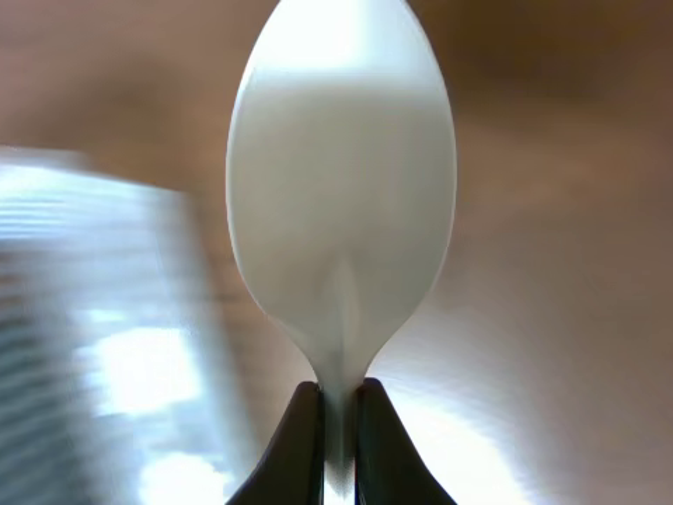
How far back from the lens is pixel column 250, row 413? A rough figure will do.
Approximately 27 cm.

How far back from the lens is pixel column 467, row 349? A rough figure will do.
Approximately 23 cm.

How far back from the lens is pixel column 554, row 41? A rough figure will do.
Approximately 21 cm.

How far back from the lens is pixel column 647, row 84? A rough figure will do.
Approximately 20 cm.

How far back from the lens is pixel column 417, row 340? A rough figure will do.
Approximately 24 cm.

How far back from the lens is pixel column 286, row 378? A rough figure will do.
Approximately 26 cm.

